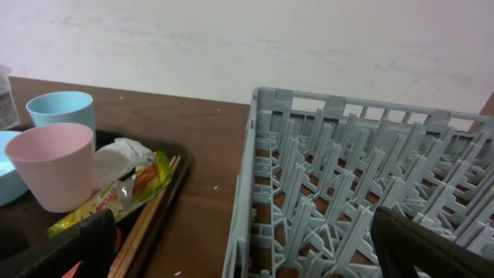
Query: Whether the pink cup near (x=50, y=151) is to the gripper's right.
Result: No.
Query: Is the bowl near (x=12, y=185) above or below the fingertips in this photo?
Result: Above.
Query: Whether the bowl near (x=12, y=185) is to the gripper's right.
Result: No.
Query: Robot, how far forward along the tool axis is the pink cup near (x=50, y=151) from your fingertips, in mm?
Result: 183 millimeters.
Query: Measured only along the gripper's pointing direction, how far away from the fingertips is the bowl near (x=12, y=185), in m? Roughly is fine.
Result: 0.16 meters.
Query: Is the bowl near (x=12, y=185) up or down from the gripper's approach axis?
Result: Down.
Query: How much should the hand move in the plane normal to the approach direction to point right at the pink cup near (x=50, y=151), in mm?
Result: Left: 228 millimeters; down: 64 millimeters.
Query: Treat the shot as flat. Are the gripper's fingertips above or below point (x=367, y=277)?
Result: Above.
